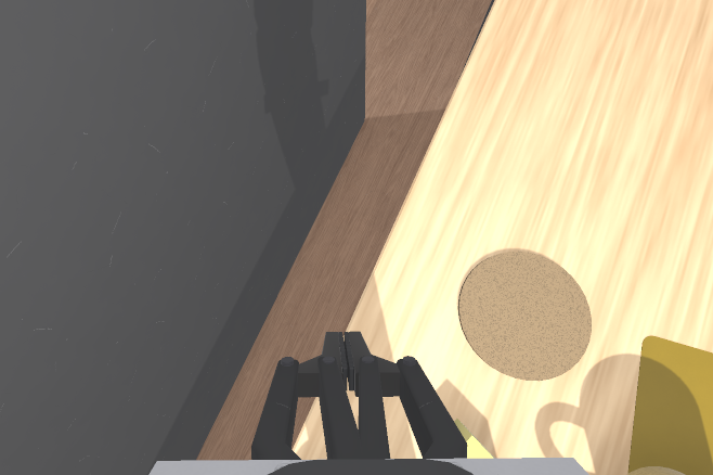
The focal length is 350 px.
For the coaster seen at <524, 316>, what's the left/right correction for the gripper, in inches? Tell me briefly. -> 5.9 in right.
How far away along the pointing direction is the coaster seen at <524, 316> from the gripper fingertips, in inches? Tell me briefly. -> Approx. 4.4 in.
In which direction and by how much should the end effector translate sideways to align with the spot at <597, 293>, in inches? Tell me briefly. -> 8.2 in right, roughly.
